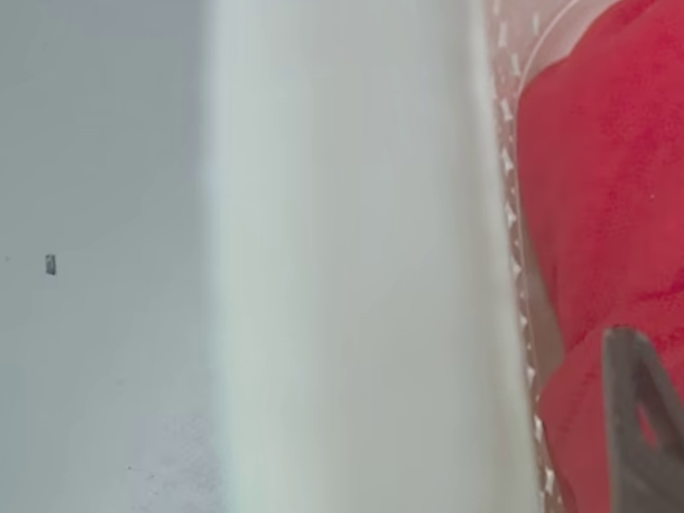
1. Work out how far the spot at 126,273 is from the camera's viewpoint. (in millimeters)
394 mm
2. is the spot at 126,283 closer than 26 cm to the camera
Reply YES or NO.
NO
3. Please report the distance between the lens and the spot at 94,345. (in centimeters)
39.5 cm
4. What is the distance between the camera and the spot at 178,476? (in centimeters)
38.3 cm
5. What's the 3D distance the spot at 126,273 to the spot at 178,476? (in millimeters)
96 mm
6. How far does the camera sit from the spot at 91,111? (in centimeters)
40.9 cm
